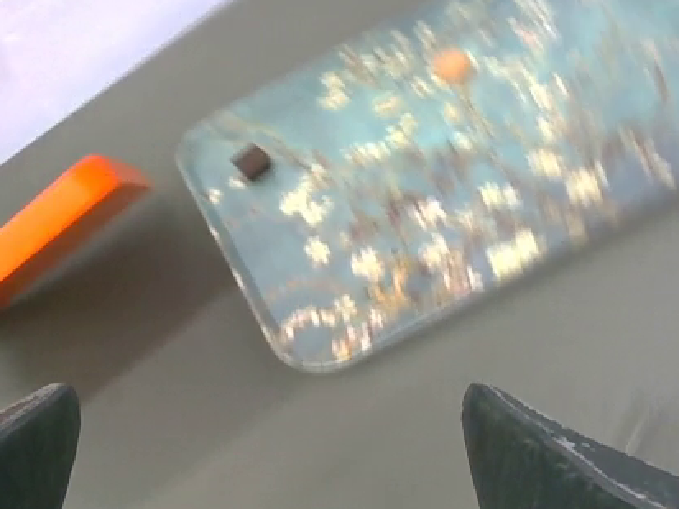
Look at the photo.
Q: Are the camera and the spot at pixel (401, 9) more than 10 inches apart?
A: Yes.
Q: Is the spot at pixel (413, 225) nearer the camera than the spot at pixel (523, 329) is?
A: No.
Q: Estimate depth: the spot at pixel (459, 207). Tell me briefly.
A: The spot at pixel (459, 207) sits 20.1 inches from the camera.
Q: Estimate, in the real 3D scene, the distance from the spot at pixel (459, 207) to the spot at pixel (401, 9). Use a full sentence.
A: The 3D distance between the spot at pixel (459, 207) and the spot at pixel (401, 9) comes to 11.1 inches.
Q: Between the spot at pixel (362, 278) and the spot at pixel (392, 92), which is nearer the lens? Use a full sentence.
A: The spot at pixel (392, 92) and the spot at pixel (362, 278) differ in depth, and the closer of them is the spot at pixel (362, 278).
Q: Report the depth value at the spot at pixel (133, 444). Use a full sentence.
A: Seen from the camera, the spot at pixel (133, 444) lies at a depth of 17.5 inches.
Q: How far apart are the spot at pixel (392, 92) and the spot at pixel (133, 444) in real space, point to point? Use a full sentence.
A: Measured in 3D, the distance from the spot at pixel (392, 92) to the spot at pixel (133, 444) is 15.0 inches.
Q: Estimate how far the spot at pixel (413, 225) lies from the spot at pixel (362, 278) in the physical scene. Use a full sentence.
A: The distance of the spot at pixel (362, 278) from the spot at pixel (413, 225) is about 2.3 inches.
